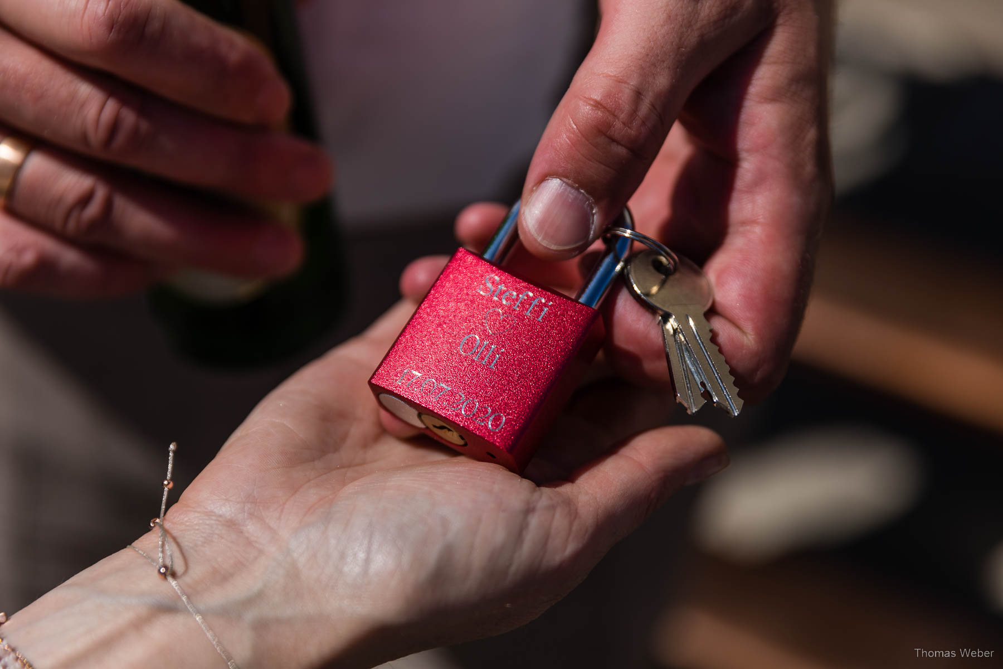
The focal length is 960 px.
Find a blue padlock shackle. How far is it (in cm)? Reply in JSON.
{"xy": [599, 270], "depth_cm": 22.3}
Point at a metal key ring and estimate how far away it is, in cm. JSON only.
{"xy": [648, 244], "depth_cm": 22.4}
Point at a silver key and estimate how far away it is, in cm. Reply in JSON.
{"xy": [684, 329], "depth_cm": 21.8}
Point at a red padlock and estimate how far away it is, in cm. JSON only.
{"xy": [496, 352], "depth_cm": 20.7}
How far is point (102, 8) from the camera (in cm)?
22.1
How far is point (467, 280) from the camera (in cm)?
21.3
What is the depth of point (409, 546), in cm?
19.2
